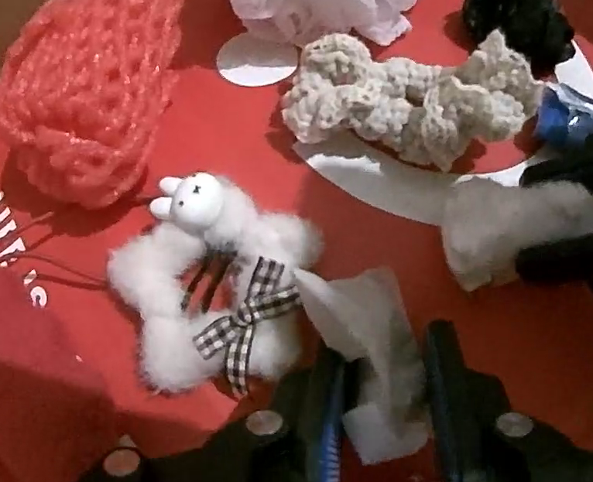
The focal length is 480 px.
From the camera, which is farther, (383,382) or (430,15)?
(430,15)

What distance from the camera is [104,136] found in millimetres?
120

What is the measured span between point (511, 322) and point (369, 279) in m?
0.046

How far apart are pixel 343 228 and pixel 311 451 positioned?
0.076 metres

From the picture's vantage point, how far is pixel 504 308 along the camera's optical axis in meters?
0.130

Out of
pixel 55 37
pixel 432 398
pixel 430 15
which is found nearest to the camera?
pixel 432 398

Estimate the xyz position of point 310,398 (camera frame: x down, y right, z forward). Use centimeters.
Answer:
(3.2, 0.2, 9.4)

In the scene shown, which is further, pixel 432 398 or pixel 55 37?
pixel 55 37

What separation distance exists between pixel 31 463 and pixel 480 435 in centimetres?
10.9

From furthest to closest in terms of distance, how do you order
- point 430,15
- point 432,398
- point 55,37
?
point 430,15 > point 55,37 > point 432,398

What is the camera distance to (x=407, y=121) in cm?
13.6

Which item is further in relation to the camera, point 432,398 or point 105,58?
point 105,58

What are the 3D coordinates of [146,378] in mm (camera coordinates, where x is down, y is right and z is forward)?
(37, -42, 122)

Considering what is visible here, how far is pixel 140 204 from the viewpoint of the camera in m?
0.151

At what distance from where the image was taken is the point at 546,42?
0.474ft

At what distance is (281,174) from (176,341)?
6.2 cm

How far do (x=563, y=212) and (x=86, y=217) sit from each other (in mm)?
149

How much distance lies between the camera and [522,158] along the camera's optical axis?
14.9 cm

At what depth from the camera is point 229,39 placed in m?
0.174

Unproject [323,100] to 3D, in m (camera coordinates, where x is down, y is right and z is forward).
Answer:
(-0.042, 0.007, 0.136)

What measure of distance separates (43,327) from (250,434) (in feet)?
0.235

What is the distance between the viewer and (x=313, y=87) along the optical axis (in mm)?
141

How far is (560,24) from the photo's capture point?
0.475ft
